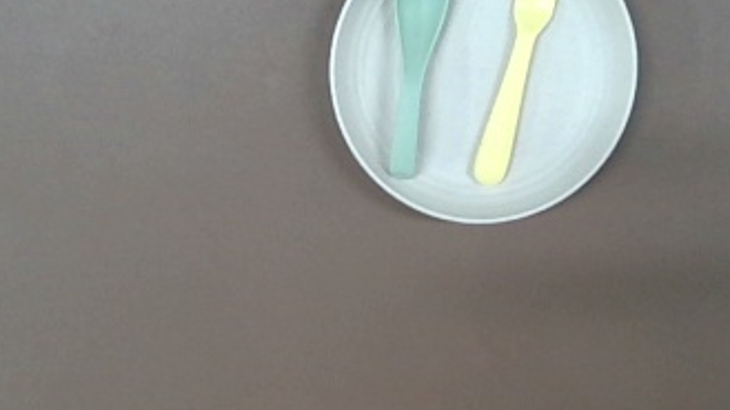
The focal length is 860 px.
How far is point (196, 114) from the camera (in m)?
0.591
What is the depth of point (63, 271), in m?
0.613
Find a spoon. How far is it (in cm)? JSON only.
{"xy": [413, 65], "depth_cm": 57.1}
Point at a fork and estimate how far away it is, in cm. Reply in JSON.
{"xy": [511, 69], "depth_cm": 57.4}
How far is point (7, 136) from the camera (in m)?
0.595
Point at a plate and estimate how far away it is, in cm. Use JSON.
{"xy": [469, 107], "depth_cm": 58.5}
